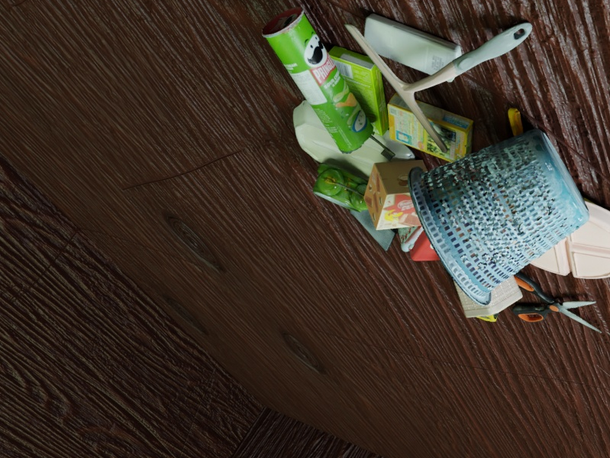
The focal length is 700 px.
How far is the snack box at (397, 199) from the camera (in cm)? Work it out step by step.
Edge pixels: (395, 160), (395, 228)
Actual span parallel to the image plane ~ 11.9 cm
Span in pixels = 228 - 160 = 68 px
Distance from the camera = focal length * actual span / span in pixels = 700 * 11.9 / 68 = 122.5 cm
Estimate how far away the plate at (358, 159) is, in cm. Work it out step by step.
Edge pixels: (295, 108), (413, 158)
Actual span parallel to the image plane ~ 23.6 cm
Span in pixels = sqrt((413 - 295)**2 + (158 - 108)**2) = 128 px
Distance from the camera = focal length * actual span / span in pixels = 700 * 23.6 / 128 = 129.1 cm
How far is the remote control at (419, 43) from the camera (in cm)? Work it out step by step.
Edge pixels: (365, 20), (460, 56)
Actual span parallel to the image plane ~ 14.7 cm
Span in pixels = sqrt((460 - 365)**2 + (56 - 20)**2) = 102 px
Distance from the camera = focal length * actual span / span in pixels = 700 * 14.7 / 102 = 100.9 cm
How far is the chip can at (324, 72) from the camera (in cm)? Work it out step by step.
Edge pixels: (277, 16), (362, 145)
Actual span parallel to the image plane ~ 24.1 cm
Span in pixels = sqrt((362 - 277)**2 + (145 - 16)**2) = 154 px
Distance from the camera = focal length * actual span / span in pixels = 700 * 24.1 / 154 = 109.5 cm
